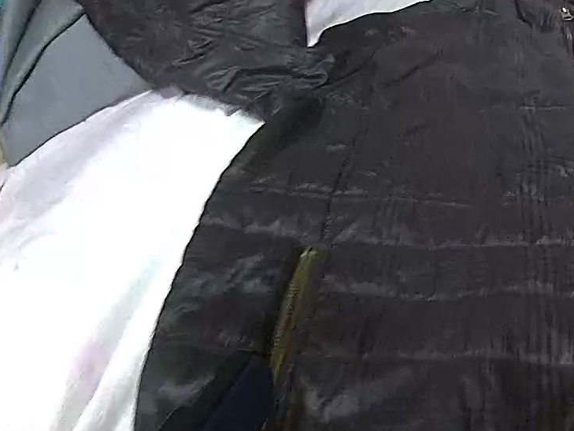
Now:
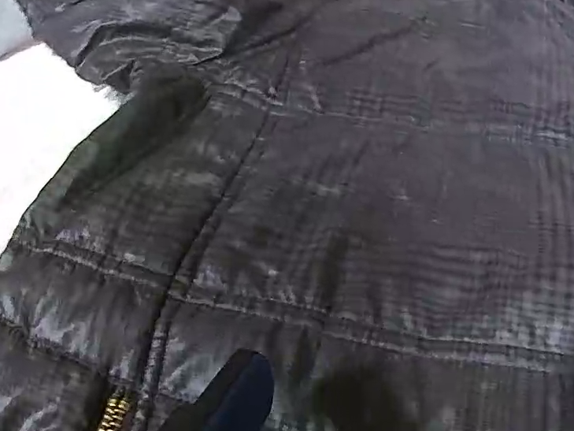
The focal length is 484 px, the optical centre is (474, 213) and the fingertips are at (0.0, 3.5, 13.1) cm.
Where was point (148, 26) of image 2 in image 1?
[274, 68]
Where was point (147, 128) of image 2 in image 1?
[294, 125]
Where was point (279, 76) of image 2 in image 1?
[362, 93]
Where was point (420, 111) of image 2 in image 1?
[451, 104]
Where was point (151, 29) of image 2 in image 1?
[276, 70]
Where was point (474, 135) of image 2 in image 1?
[484, 112]
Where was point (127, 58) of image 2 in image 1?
[265, 88]
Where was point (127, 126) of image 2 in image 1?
[281, 125]
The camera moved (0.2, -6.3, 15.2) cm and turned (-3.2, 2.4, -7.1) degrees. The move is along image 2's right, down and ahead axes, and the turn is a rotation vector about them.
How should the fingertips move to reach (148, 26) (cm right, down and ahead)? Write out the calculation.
In image 1: (274, 68)
Lens distortion: too large to triangulate
Depth ≈ 18.9 cm
Right of the camera ≈ -16.4 cm
Down from the camera ≈ -9.4 cm
Offset = (right, down, depth) - fingertips = (-16.4, -9.4, 18.9) - (0.0, 3.5, 13.1) = (-16.4, -12.9, 5.8) cm
Would the fingertips close on that exact spot? no
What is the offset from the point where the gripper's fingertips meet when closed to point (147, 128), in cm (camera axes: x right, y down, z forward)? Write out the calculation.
In image 1: (294, 125)
Lens distortion: too large to triangulate
Depth ≈ 16.8 cm
Right of the camera ≈ -13.8 cm
Down from the camera ≈ -3.6 cm
Offset = (right, down, depth) - fingertips = (-13.8, -3.6, 16.8) - (0.0, 3.5, 13.1) = (-13.8, -7.1, 3.7) cm
Would the fingertips close on that exact spot? no
